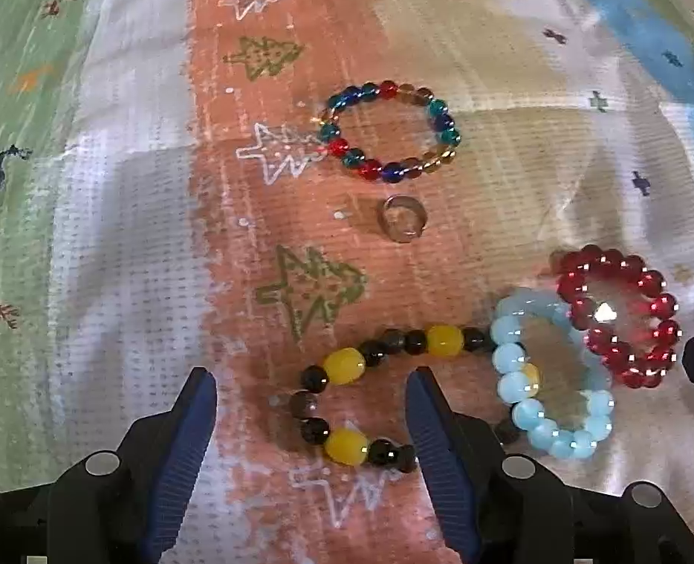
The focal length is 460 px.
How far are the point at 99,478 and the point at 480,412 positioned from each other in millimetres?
136

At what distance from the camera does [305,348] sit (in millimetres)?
165

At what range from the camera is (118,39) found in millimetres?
223

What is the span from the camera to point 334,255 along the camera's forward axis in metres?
0.182

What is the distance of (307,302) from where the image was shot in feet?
0.567

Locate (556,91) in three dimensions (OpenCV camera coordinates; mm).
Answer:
(127, -111, 234)

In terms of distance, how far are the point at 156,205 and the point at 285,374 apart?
91 millimetres

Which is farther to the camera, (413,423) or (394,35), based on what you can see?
(394,35)

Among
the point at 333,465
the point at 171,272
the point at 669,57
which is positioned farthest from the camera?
the point at 669,57

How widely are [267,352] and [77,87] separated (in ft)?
0.604

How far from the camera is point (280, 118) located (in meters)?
0.208

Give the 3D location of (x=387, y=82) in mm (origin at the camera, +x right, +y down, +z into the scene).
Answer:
(22, -101, 218)

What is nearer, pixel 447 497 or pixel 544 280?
pixel 447 497

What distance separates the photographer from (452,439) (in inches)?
3.48

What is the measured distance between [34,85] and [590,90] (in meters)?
0.337

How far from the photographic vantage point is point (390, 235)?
0.189 meters

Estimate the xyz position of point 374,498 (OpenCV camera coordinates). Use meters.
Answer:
(0.011, 0.074, 0.145)

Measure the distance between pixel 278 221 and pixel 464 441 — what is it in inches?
4.90

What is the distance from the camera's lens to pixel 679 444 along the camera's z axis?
162 mm

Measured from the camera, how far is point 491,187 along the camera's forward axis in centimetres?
20.3

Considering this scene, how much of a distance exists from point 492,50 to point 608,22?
151 mm

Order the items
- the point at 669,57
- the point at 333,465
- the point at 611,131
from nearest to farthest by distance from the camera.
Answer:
the point at 333,465
the point at 611,131
the point at 669,57
